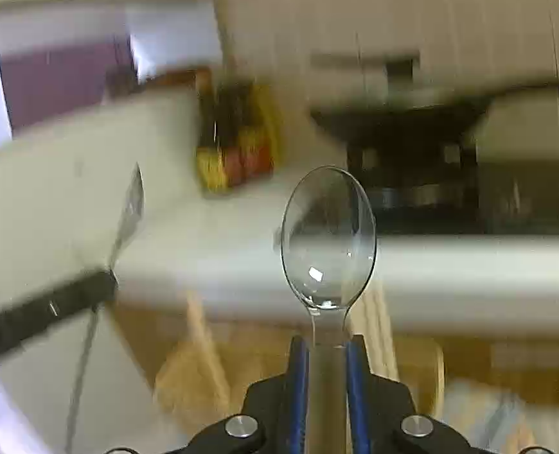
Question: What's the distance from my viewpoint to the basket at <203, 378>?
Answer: approx. 0.268 metres

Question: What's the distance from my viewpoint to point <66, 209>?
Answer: approx. 0.612 metres

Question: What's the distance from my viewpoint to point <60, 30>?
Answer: approx. 0.755 metres

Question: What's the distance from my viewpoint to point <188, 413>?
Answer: approx. 0.236 metres

